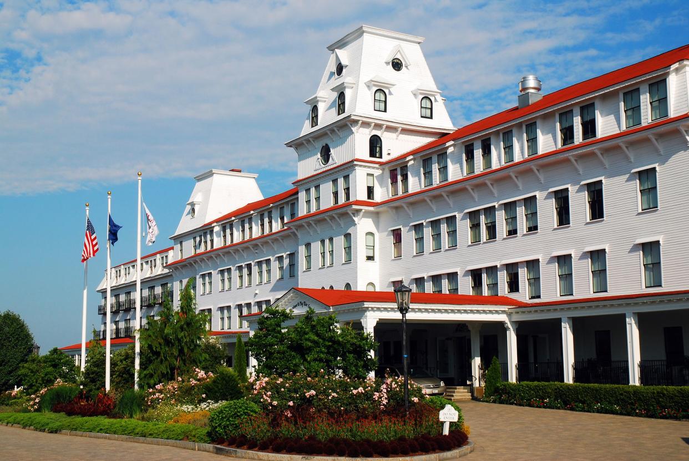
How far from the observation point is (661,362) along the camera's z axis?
99.1ft

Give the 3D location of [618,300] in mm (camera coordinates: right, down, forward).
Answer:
(9994, 2572, 29312)

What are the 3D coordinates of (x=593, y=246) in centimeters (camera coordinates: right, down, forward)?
(1006, 65, 3241)

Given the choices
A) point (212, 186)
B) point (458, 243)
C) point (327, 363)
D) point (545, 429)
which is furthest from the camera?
point (212, 186)

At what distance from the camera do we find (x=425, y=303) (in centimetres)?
3338

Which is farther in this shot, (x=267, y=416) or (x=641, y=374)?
(x=641, y=374)

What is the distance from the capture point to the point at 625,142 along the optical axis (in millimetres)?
30797

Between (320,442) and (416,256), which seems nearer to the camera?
(320,442)

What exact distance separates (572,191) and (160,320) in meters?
18.3

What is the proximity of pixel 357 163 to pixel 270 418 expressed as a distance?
25.0 meters

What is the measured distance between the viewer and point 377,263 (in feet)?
146

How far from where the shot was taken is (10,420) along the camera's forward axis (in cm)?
3312

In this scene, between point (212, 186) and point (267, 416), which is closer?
point (267, 416)

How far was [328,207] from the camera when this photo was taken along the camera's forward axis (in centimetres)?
4709

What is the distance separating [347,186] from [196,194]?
26190 millimetres

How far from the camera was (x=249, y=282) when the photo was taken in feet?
190

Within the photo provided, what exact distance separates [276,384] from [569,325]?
46.1 ft

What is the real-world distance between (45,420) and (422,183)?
21.6 m

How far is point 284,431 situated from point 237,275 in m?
40.2

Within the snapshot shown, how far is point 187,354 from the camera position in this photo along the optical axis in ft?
112

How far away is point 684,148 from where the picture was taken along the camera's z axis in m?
29.2

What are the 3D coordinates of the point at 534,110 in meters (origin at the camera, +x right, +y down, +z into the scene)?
(8.37, -5.30, 35.38)

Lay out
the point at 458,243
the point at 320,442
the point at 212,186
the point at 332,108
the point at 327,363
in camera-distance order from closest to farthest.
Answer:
the point at 320,442, the point at 327,363, the point at 458,243, the point at 332,108, the point at 212,186
